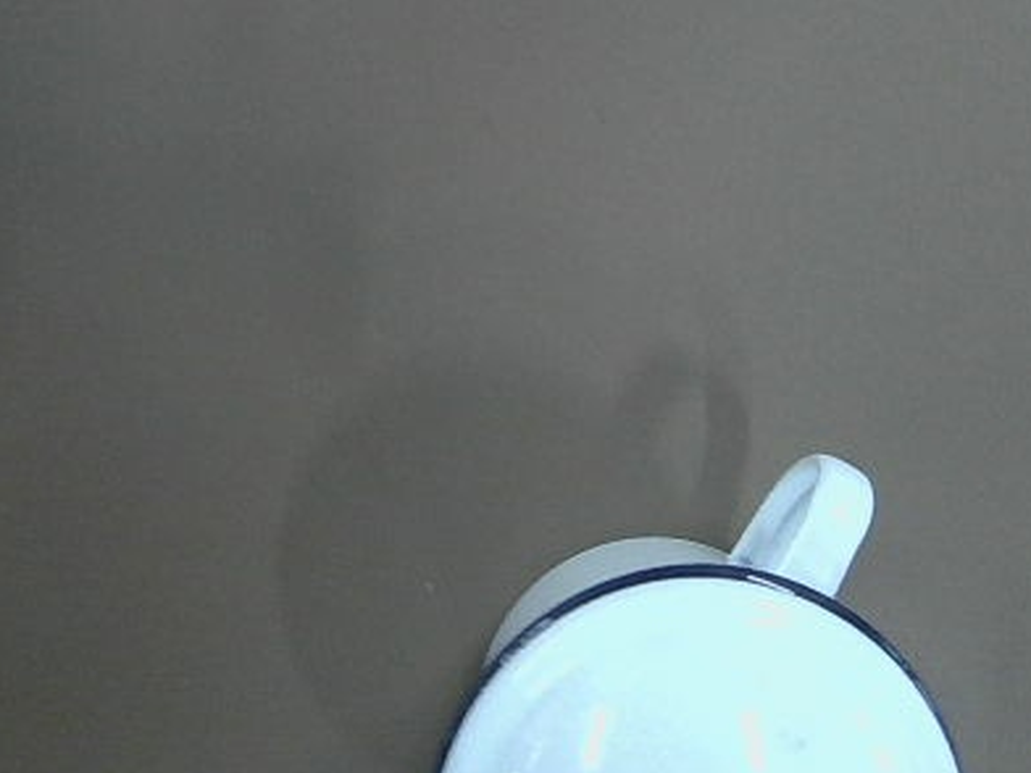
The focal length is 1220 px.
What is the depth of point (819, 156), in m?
0.353
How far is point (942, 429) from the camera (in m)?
0.348
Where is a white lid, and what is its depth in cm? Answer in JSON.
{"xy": [698, 750], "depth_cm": 23.6}
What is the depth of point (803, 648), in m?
0.241
